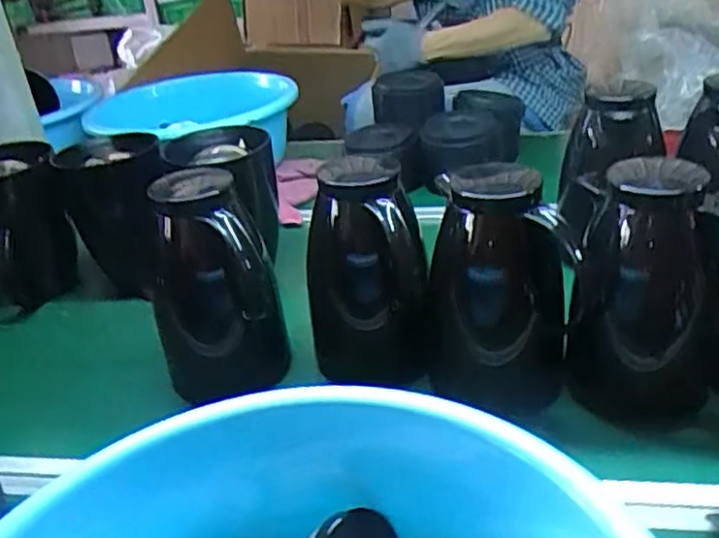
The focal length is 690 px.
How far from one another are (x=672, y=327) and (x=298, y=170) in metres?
0.51

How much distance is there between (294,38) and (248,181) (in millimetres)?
389

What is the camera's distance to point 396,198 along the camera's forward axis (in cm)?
57.9

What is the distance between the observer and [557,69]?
1007mm

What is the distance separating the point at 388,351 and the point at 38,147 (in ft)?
1.31

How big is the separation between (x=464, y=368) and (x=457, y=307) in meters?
0.07

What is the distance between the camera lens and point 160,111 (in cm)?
84.3

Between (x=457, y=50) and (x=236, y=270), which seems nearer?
(x=236, y=270)

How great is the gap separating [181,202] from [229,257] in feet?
0.29

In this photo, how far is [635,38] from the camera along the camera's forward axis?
1094mm

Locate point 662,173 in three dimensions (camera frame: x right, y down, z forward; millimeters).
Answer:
(246, -78, 563)

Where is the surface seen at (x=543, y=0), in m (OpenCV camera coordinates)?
(0.214, -0.312, 0.806)

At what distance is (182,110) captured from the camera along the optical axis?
83.2cm

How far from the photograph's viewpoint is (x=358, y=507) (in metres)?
0.47

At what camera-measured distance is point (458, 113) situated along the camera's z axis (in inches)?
34.79

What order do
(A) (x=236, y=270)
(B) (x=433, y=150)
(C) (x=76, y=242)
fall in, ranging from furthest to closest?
(B) (x=433, y=150) > (C) (x=76, y=242) > (A) (x=236, y=270)

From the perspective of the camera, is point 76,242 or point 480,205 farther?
point 76,242

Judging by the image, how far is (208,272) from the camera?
0.65 meters

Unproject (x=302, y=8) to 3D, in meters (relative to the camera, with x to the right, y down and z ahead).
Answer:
(-0.079, -0.360, 0.961)

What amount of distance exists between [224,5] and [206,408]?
767mm

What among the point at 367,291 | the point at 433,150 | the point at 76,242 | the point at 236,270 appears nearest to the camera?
the point at 236,270

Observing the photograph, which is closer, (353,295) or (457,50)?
(353,295)

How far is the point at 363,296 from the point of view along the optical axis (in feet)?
2.26
